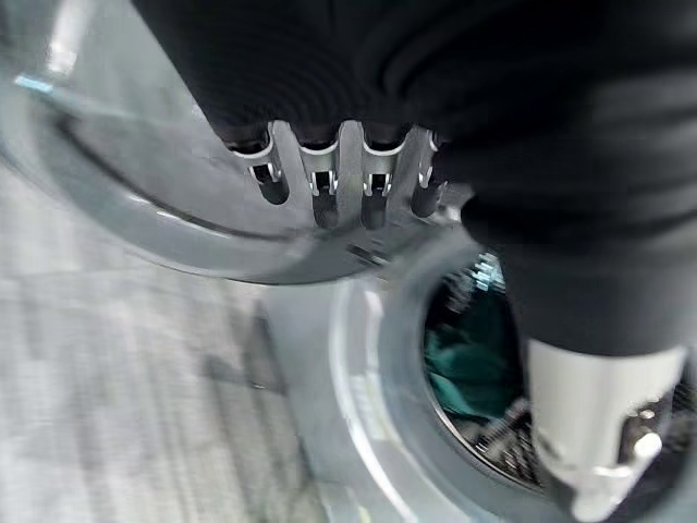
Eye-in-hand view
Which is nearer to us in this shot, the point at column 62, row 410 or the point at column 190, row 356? the point at column 62, row 410
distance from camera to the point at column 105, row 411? around 49.1 centimetres
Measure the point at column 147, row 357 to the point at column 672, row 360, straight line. around 63.9 centimetres
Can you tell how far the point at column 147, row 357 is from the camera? around 55.2 centimetres
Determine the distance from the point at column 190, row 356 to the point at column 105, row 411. around 13.5 centimetres
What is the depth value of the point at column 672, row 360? around 6.1 centimetres
